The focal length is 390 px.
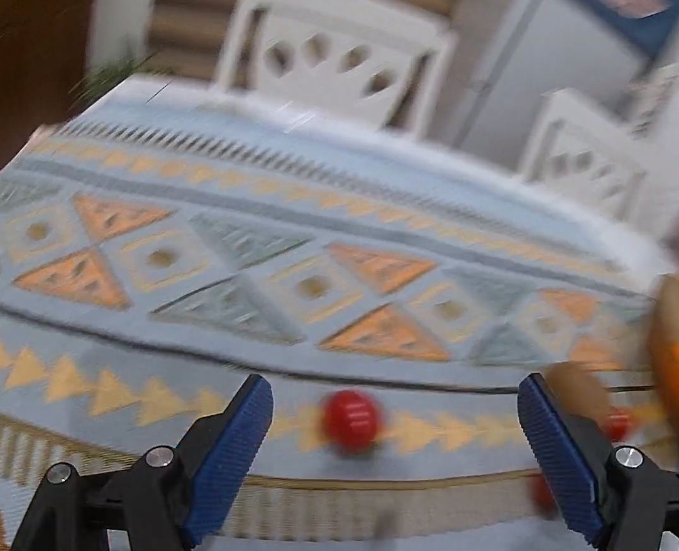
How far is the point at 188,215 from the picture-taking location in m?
0.26

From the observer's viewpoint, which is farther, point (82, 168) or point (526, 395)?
point (82, 168)

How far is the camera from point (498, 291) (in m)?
0.31

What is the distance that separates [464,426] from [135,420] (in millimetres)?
182

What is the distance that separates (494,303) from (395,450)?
16.1 centimetres

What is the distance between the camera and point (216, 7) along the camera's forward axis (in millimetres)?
1331

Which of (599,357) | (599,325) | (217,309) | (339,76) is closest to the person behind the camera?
(217,309)

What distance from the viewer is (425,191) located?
0.40 metres

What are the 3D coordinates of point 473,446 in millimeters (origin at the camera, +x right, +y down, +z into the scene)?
(76, 101, 203)

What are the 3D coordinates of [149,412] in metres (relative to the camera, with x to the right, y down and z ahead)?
(-0.094, 0.065, 0.164)

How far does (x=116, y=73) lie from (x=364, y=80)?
1.53 meters

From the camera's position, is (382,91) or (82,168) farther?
(382,91)

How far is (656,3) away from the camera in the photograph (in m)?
0.67

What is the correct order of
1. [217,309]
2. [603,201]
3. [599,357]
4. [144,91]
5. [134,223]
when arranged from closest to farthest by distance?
[217,309] → [134,223] → [599,357] → [144,91] → [603,201]

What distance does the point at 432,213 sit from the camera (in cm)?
36.0

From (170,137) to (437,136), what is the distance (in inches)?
40.34

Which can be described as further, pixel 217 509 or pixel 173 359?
pixel 173 359

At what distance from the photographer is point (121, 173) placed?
270 mm

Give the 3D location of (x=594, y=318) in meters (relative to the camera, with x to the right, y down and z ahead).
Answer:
(0.252, 0.044, 0.326)

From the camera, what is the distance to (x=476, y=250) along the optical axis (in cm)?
34.0

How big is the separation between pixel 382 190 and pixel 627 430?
30.2cm

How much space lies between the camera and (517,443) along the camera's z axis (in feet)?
0.69

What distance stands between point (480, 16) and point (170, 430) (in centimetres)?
135.7
